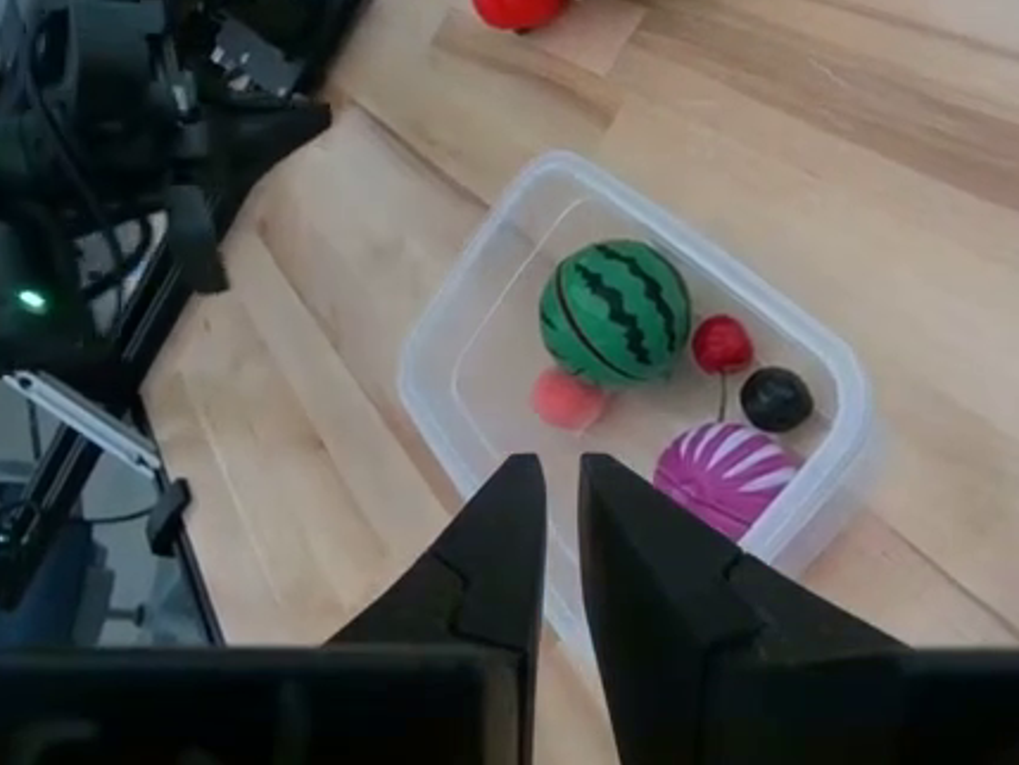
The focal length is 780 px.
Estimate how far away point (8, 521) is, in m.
0.761
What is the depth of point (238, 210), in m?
0.682
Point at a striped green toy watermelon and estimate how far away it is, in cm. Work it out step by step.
Pixel: (614, 307)
Opposite edges: (540, 313), (690, 313)
Size in pixels = 690 - 540 = 150 px
Actual size ≈ 5.8 cm
Distance from the camera = focal length * actual size / size in pixels = 780 * 5.8 / 150 = 30.2 cm
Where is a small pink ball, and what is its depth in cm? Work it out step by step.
Pixel: (566, 397)
Opposite edges: (536, 387), (597, 418)
Size in pixels = sqrt((597 - 536)^2 + (418 - 387)^2) = 68 px
Actual size ≈ 3.1 cm
Distance from the camera = focal length * actual size / size in pixels = 780 * 3.1 / 68 = 35.6 cm
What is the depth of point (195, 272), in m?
0.394
